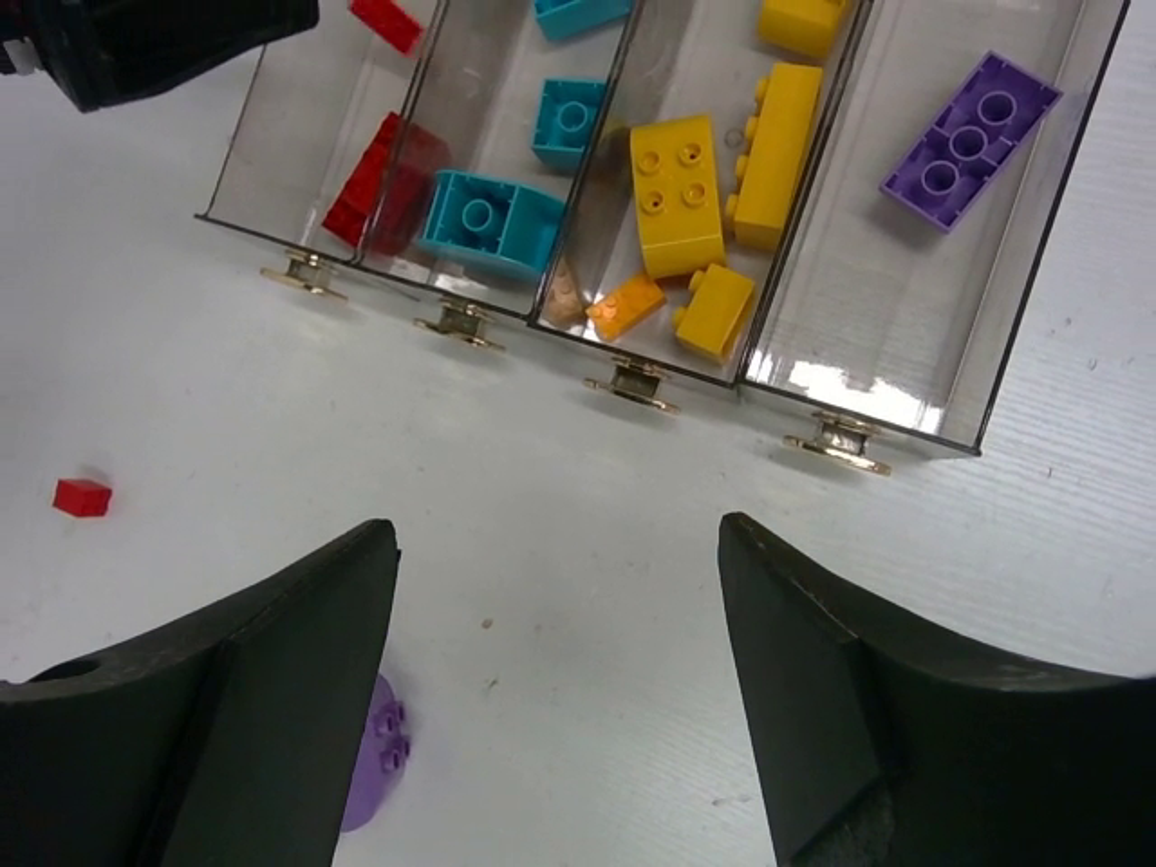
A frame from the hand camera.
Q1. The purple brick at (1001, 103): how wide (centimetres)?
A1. around 3.2 centimeters

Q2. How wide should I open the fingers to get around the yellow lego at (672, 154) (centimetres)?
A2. around 3.1 centimeters

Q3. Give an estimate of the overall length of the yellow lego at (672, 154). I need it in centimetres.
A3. around 5.9 centimeters

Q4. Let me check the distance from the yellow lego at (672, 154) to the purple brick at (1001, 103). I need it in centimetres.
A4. around 12.4 centimeters

